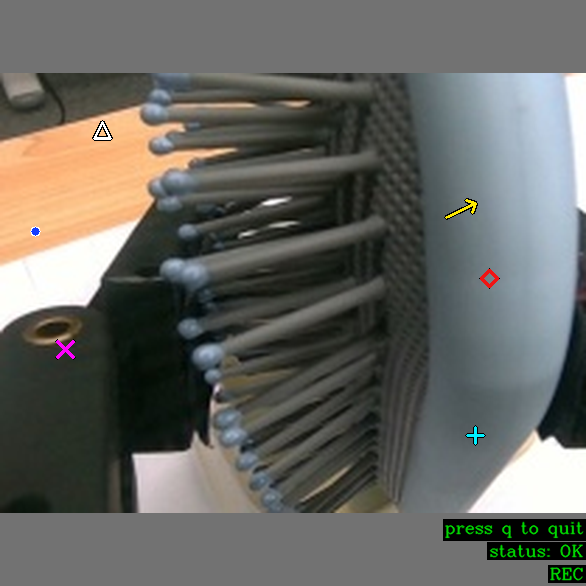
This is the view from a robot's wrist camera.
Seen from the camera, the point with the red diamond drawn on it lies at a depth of 6.5 centimeters.
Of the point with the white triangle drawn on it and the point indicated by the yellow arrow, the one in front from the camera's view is the point indicated by the yellow arrow.
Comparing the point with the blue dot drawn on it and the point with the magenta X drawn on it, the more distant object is the point with the blue dot drawn on it.
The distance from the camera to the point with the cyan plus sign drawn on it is 7.8 centimeters.
